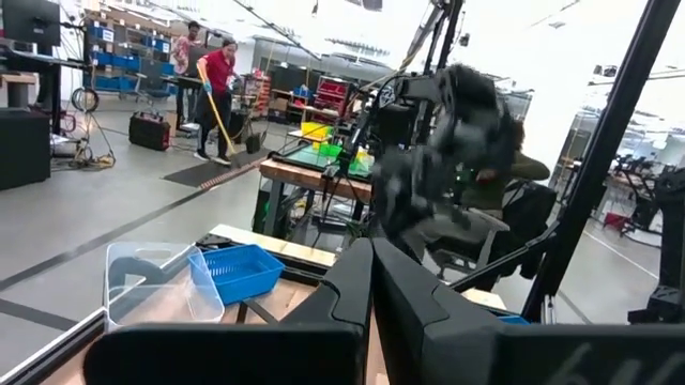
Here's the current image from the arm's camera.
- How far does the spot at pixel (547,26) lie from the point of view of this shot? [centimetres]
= 435.0
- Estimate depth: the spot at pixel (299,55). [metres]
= 5.308
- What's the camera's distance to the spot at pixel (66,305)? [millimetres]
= 1775
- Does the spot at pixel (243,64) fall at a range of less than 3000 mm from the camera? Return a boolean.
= false
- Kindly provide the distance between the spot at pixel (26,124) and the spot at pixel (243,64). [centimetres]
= 320.5
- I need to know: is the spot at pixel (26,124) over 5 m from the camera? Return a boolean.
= false
